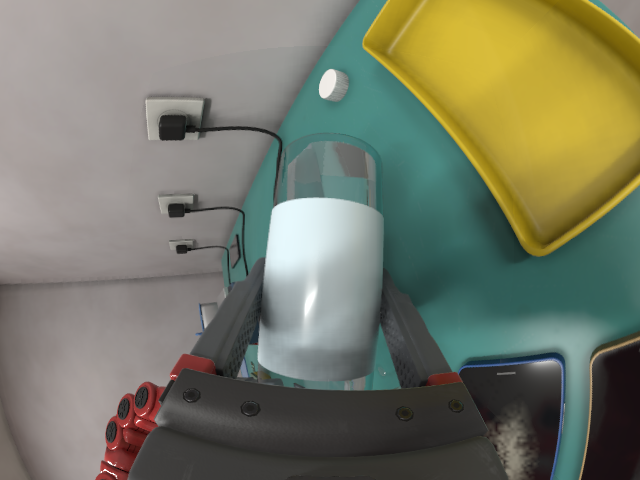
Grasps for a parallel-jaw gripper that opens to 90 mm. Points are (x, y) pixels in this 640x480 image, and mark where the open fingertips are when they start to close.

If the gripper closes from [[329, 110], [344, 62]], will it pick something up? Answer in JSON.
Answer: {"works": true}

